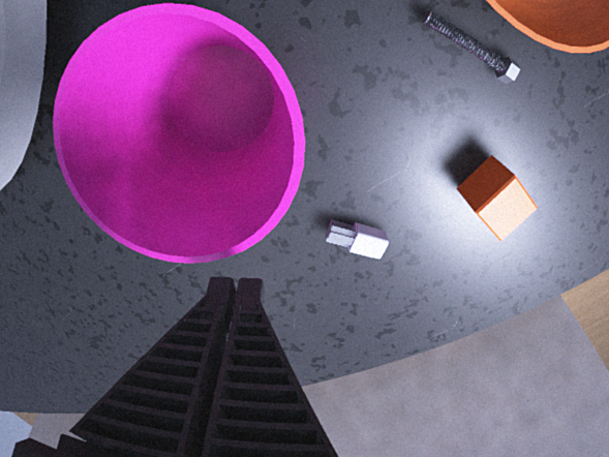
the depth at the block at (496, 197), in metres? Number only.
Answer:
0.16
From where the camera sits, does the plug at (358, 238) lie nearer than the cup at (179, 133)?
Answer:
no
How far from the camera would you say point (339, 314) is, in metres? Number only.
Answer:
0.25
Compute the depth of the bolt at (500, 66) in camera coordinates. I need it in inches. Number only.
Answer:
5
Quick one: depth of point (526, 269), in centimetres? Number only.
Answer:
22
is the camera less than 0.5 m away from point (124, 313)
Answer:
yes
